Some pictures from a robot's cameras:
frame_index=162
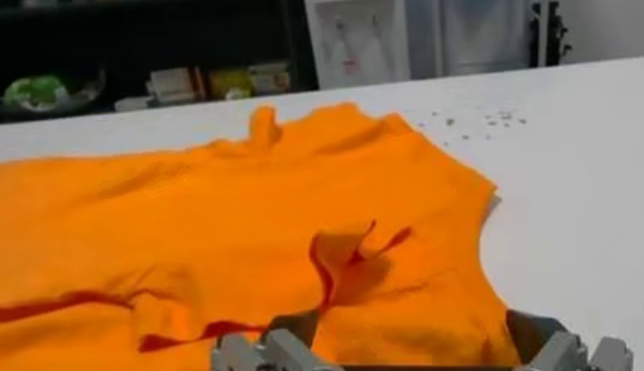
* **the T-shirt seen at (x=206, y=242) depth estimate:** 35.8 centimetres.
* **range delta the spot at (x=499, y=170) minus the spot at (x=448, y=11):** -140.4 centimetres.
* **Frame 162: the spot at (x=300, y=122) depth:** 52.6 centimetres.
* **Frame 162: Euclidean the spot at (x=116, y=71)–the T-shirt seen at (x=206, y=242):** 192.4 centimetres.
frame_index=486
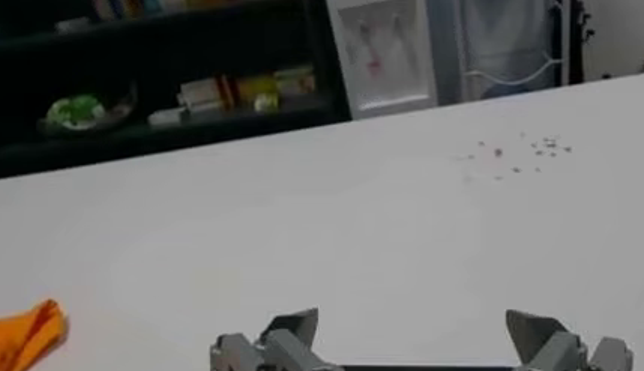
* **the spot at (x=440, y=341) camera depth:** 31.4 centimetres.
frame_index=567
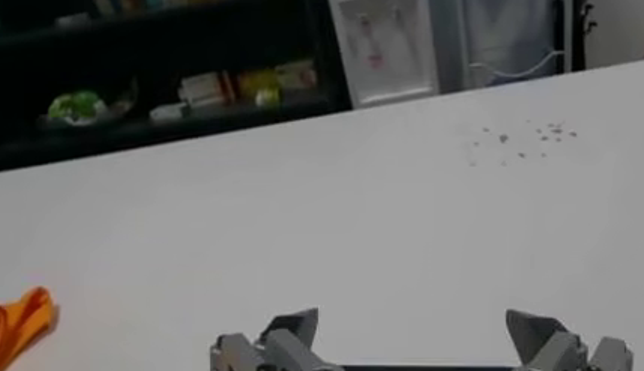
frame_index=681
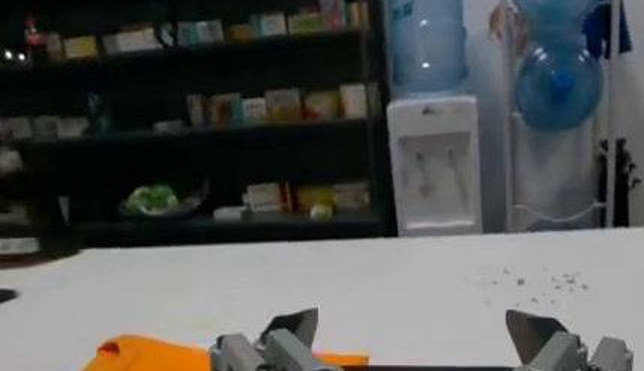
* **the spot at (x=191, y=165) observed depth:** 230.7 centimetres.
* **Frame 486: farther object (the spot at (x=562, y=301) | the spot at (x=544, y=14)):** The spot at (x=544, y=14).
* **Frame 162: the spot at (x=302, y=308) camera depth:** 27.7 centimetres.
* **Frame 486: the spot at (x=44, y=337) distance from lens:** 41.9 centimetres.
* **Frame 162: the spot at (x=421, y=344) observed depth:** 22.6 centimetres.
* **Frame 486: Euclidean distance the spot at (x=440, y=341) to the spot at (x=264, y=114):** 154.1 centimetres.
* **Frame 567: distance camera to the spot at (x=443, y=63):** 189.1 centimetres.
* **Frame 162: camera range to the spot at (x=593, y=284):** 25.1 centimetres.
